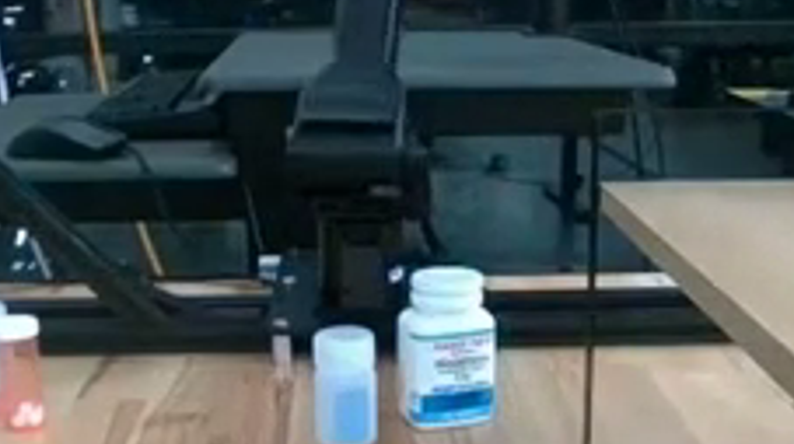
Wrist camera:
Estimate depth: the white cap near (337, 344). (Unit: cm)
Approximately 58.7cm.

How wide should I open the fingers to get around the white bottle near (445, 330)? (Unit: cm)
It measures about 5.1cm.

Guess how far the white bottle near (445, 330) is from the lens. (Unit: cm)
About 60.4cm.

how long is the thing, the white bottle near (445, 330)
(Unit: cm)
I'd guess 8.6cm.

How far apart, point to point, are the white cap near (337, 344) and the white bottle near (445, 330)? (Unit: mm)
60mm or so.

